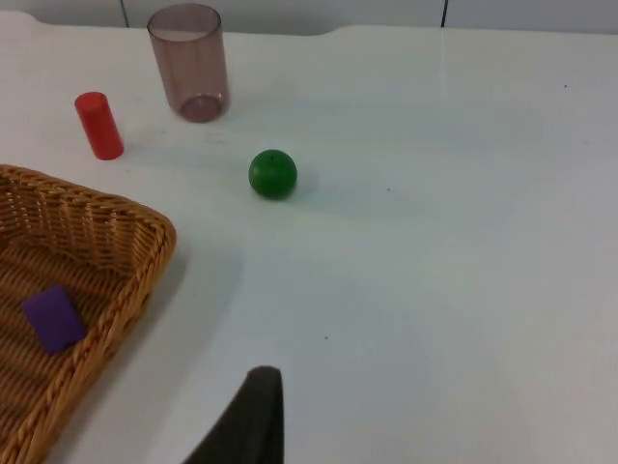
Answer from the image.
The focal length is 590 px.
Quick check: how far is the surface at <485, 180> from the surface at <418, 121>? Tell me briefly.
About 4.1 in apart.
Where along the depth axis is the surface at <418, 121>, counting from the camera? Tell me briefly.
Approximately 24.1 in.
Which of the surface at <257, 423> and the surface at <186, 61> is at the greater distance from the camera? Answer in a sentence.
The farther one is the surface at <186, 61>.
